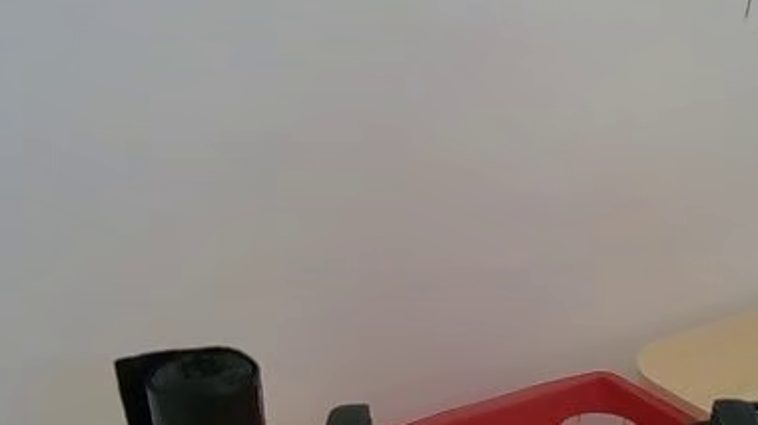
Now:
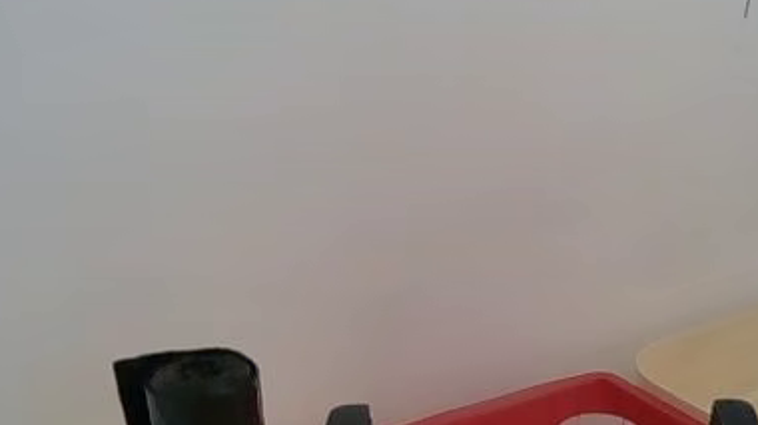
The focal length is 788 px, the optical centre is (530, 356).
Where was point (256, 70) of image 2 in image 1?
[257, 69]
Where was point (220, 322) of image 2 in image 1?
[218, 320]
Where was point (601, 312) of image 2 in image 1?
[602, 311]
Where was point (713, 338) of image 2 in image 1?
[714, 338]
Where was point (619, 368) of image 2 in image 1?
[620, 367]
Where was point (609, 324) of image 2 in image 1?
[610, 323]
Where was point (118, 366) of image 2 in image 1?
[119, 364]
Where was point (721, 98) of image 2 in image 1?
[722, 98]
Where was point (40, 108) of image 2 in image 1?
[42, 106]
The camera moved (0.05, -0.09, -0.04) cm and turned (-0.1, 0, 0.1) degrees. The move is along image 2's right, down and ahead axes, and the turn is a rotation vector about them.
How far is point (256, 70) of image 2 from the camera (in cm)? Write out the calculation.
Same point in image 1: (257, 69)
Lens distortion: small
With the camera's turn undone = (257, 69) rotated by (0.1, 0, -0.1) degrees = (256, 68)
Disparity in y = 68 - 70 = -2 px, too small to triangulate
Estimated depth ≈ 43.7 cm
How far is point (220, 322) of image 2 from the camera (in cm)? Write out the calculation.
Same point in image 1: (218, 320)
Lens distortion: small
With the camera's turn undone = (218, 320) rotated by (0.1, 0, -0.1) degrees = (218, 319)
Disparity in y = 319 - 322 = -3 px, too small to triangulate
Estimated depth ≈ 47.5 cm
